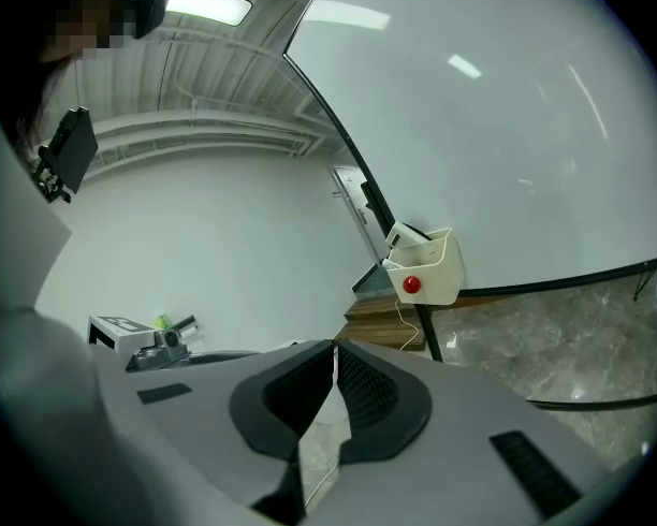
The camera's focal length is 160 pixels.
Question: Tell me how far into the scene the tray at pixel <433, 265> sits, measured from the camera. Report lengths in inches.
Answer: About 8.9 in from the camera.

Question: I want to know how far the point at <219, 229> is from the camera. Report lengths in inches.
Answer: The point at <219, 229> sits about 49.9 in away.

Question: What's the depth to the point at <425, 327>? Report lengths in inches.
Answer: It's about 16.4 in away.

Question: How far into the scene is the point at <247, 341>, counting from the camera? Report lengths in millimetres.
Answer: Approximately 1177 mm.

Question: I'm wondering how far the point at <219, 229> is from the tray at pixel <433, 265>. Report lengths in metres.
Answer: Somewhere around 1.559 m.

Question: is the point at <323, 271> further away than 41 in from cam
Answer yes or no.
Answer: Yes.

